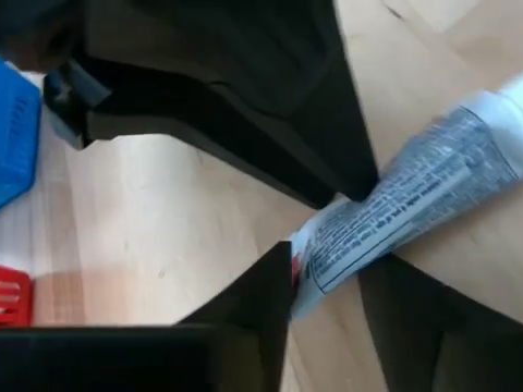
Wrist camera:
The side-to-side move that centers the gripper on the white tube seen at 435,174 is 2.6 cm right.
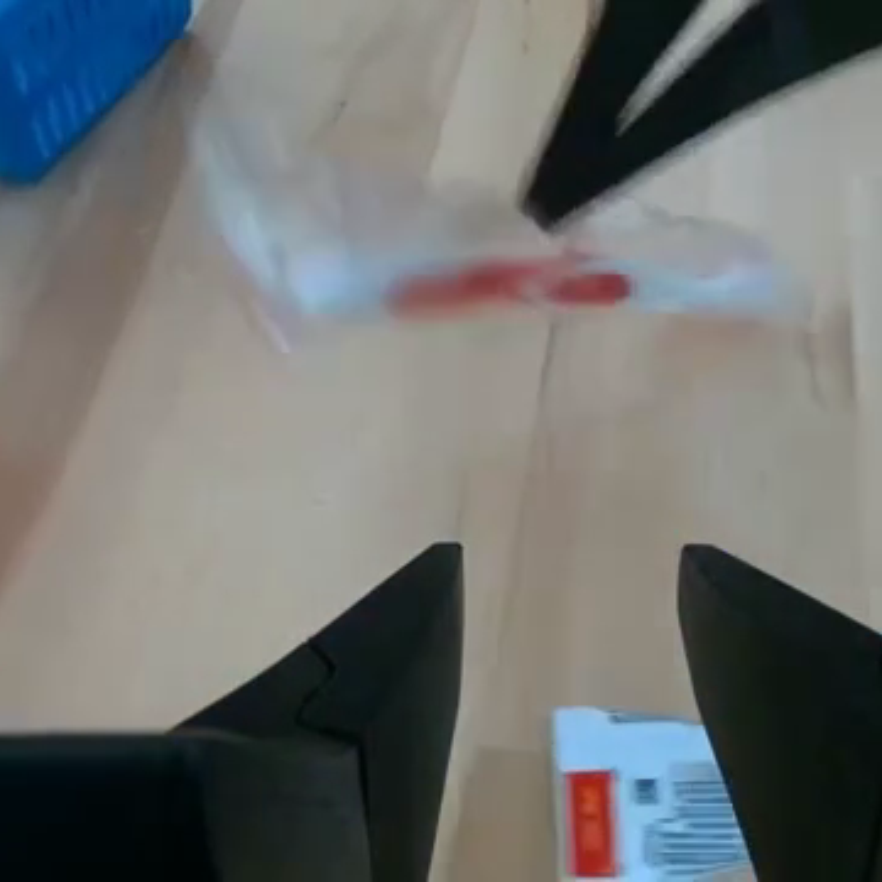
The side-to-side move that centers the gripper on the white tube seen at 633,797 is 1.7 cm right.
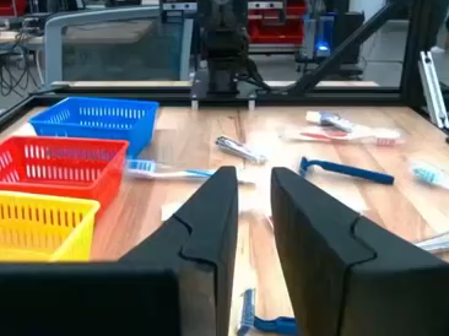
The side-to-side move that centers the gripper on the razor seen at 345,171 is 14.6 cm right.
